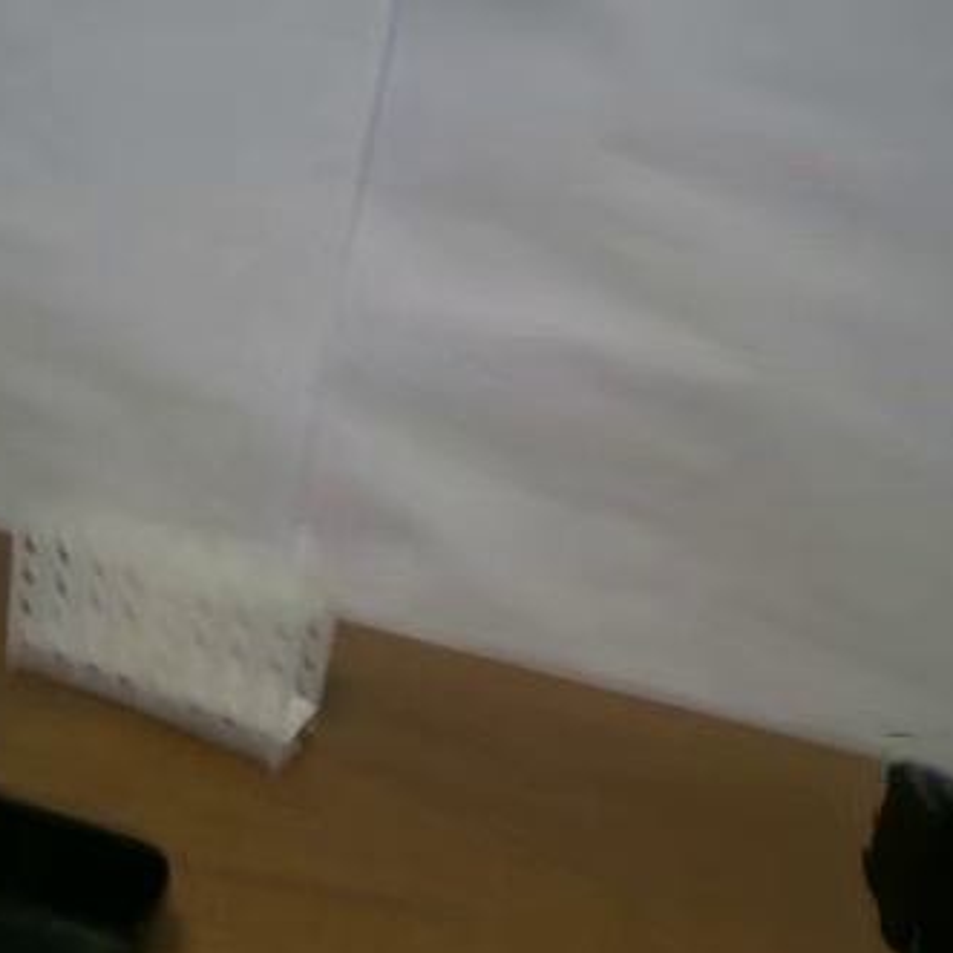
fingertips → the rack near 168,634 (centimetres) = 42
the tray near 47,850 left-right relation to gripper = left
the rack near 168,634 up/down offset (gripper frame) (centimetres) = down: 21
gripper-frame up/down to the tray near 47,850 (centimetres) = down: 21
